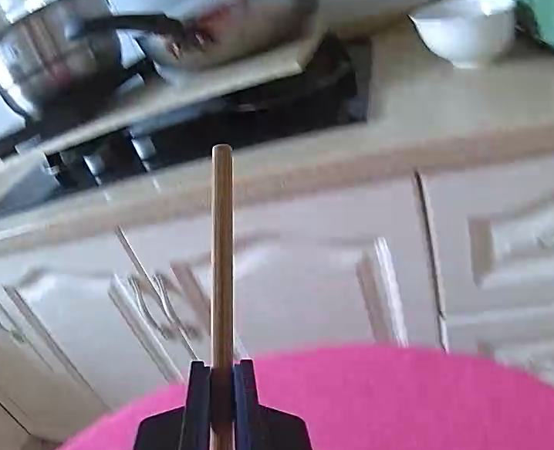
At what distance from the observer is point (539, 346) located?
592 mm

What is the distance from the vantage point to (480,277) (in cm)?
55.1

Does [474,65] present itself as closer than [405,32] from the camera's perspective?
Yes

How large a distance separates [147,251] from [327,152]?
0.958ft

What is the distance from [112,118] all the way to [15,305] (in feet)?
1.420

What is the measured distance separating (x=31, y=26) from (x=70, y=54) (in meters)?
0.091

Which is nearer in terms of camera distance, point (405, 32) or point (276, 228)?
point (276, 228)

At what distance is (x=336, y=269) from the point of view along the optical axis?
0.595 m

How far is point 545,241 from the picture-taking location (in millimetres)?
501

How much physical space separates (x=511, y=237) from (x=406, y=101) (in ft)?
0.678

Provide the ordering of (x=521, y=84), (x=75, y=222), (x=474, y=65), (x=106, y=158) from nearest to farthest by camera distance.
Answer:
(x=521, y=84) → (x=474, y=65) → (x=75, y=222) → (x=106, y=158)

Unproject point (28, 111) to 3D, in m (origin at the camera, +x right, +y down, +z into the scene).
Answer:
(-0.469, -0.225, 0.805)

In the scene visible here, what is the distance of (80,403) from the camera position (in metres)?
1.009

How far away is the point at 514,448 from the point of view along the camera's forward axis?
0.258 meters

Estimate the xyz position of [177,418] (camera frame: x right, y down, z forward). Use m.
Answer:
(-0.020, 0.039, 0.089)

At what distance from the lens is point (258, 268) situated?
0.622m

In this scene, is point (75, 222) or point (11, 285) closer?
point (75, 222)

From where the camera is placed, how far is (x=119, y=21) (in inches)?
19.21

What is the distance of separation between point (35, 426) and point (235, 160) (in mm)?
1146

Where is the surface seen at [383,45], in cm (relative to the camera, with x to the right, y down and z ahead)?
(19.7, -32.2, 80.3)

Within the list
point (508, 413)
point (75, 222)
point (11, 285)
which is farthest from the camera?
point (11, 285)

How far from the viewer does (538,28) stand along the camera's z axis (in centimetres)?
53.6

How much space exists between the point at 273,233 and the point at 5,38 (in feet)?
1.906
